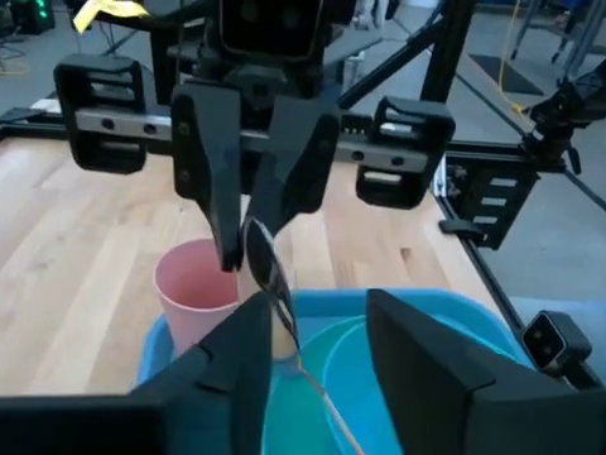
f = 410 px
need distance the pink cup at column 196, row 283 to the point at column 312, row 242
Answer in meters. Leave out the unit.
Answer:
0.21
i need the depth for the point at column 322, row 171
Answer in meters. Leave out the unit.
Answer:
0.19
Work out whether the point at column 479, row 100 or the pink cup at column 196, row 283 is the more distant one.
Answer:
point at column 479, row 100
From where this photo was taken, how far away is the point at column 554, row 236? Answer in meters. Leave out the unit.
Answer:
2.07
